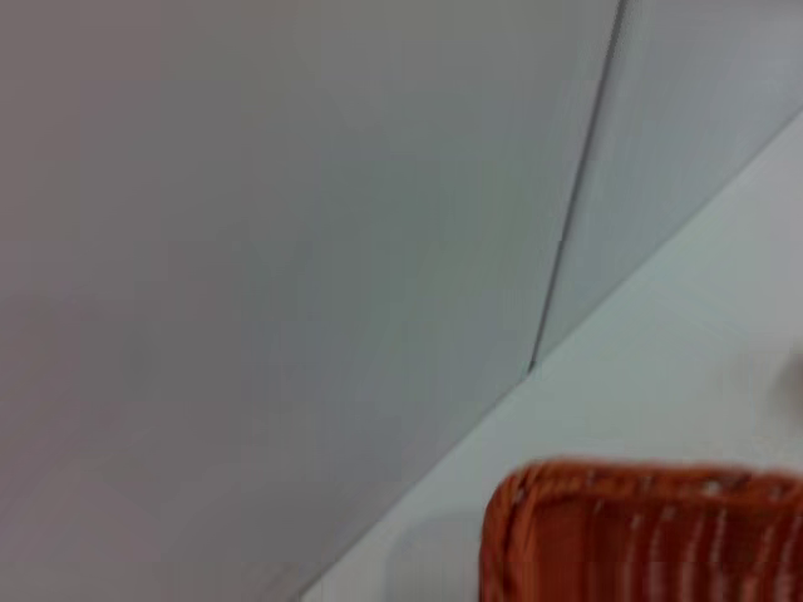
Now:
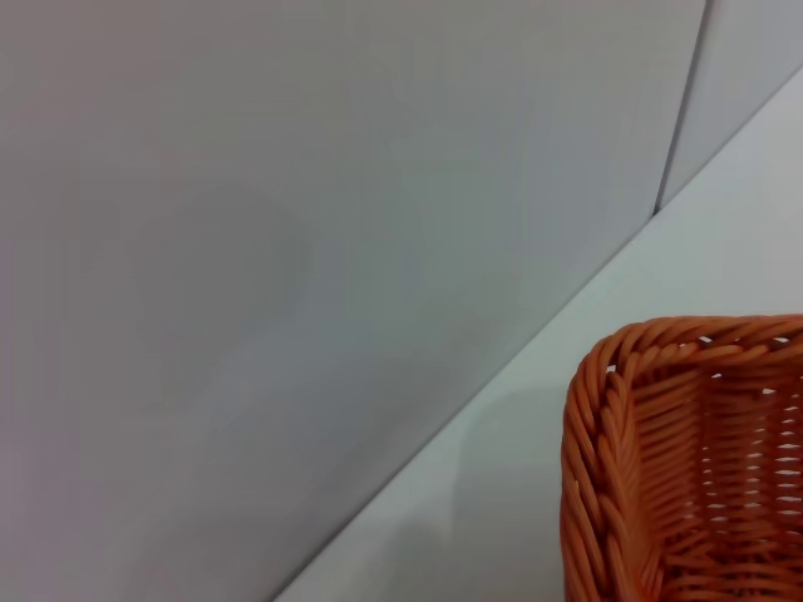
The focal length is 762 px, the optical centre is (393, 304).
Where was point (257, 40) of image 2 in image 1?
[241, 281]
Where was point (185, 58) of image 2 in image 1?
[193, 295]
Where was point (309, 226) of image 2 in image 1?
[255, 403]
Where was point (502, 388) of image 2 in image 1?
[392, 535]
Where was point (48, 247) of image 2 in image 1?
[77, 422]
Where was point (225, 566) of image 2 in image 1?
out of view
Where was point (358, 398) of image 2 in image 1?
[273, 541]
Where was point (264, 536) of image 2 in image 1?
out of view
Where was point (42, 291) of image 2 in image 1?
[65, 453]
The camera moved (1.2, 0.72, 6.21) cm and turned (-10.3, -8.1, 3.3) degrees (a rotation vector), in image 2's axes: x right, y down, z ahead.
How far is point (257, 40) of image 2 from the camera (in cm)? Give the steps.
In image 1: (241, 281)
Lens distortion: small
Without the rotation = (241, 281) rotated by (10.3, 8.1, -3.3) degrees = (344, 149)
Parallax in y = 149 - 40 = 109 px
Pixels from centre = 149 - 304 = -155 px
Depth = (focal length * move down - pixels from centre * move ahead) / parallax = (762 * 0.72 - (-155) * 6.21) / 109 = (548.64 - (-962.55)) / 109 = 1511.19 / 109 = 13.9 cm
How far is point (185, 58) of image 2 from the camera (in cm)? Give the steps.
In image 1: (193, 295)
Lens distortion: small
Without the rotation = (193, 295) rotated by (10.3, 8.1, -3.3) degrees = (298, 167)
Parallax in x = 298 - 185 = 113 px
Pixels from centre = 298 - 393 = -95 px
Depth = (focal length * move right - pixels from centre * move ahead) / parallax = (762 * 1.2 - (-95) * 6.21) / 113 = (914.4 - (-589.95)) / 113 = 1504.35 / 113 = 13.3 cm
